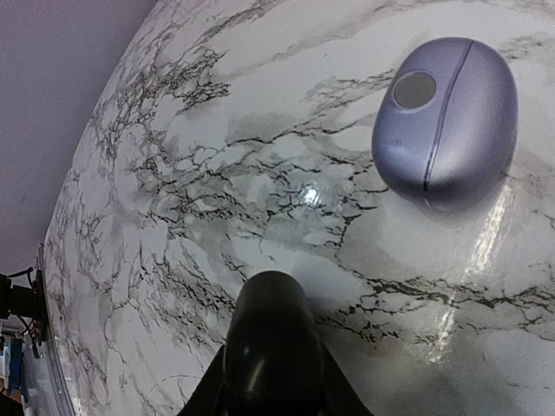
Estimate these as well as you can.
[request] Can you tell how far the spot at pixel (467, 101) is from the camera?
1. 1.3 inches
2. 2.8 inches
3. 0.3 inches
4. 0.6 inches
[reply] 2
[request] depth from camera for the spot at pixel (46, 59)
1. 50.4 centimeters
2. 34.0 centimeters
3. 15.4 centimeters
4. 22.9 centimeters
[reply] 1
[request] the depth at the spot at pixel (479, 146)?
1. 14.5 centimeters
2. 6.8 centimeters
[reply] 2
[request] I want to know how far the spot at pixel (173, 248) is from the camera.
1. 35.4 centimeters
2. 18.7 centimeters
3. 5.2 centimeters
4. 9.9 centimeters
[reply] 2
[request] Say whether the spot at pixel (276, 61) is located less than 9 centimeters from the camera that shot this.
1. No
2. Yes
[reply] 1
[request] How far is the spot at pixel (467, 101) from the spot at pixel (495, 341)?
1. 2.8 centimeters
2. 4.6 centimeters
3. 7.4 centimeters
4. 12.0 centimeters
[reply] 3
